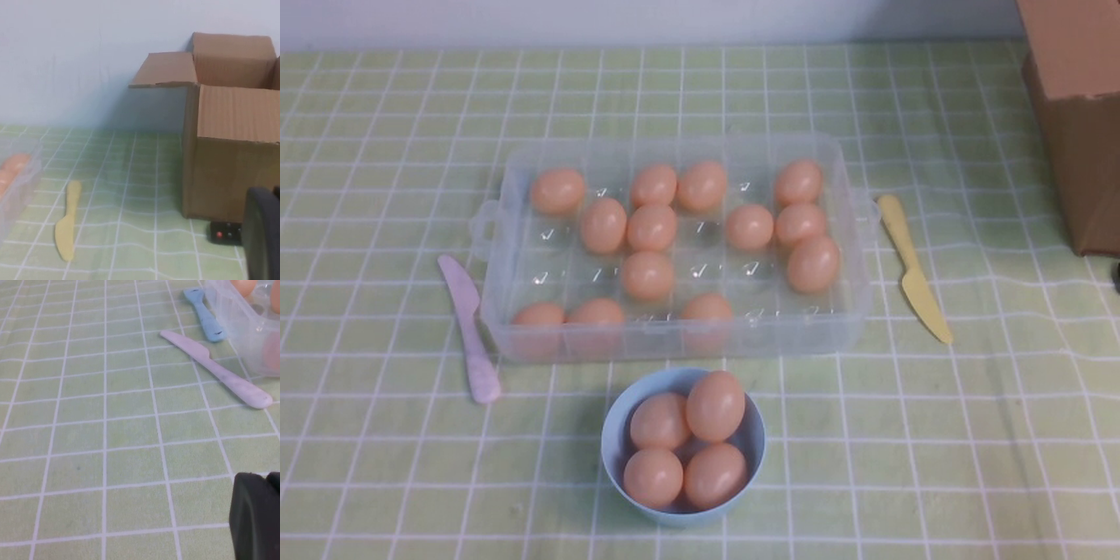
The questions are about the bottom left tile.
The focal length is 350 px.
What distance is the blue utensil at (x=204, y=316) from the camera at, in cm? Answer in JSON.
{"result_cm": 46.7}

I'm wondering how far point (x=98, y=413) is from point (x=279, y=461). In cm, please. Answer in JSON.
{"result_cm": 17.0}

Less than 22 centimeters between the lens and point (x=279, y=461)? Answer in JSON.
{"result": false}

Could you work out the distance between the blue utensil at (x=204, y=316) and point (x=121, y=528), in cm? Answer in JSON.
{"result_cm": 31.7}

Who's closer to the camera, point (x=133, y=485) or point (x=98, y=413)? Answer in JSON.
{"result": "point (x=133, y=485)"}

Can you tell how far point (x=150, y=470) is from the camera, in cm? Answer in JSON.
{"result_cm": 28.8}

How far into the scene is point (x=172, y=440), counting from the camera, in cm? Answer in JSON.
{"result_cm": 31.0}

Determine the additional camera distance of point (x=176, y=387) over point (x=121, y=528). In cm, please. Answer in JSON.
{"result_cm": 11.8}

